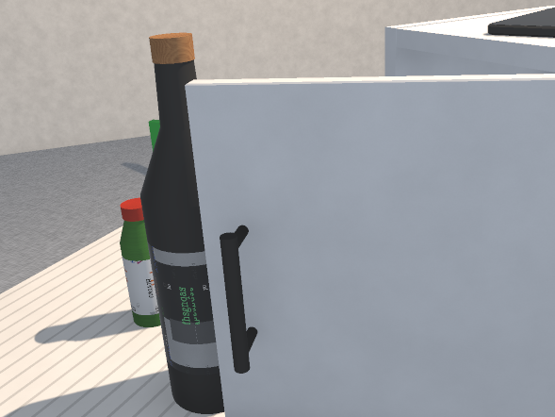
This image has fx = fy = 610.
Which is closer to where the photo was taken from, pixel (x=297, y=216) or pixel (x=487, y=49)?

pixel (x=297, y=216)

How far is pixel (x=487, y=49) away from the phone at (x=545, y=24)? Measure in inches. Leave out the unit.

1.9

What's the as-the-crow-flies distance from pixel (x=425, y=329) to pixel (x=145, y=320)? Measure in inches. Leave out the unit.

12.9

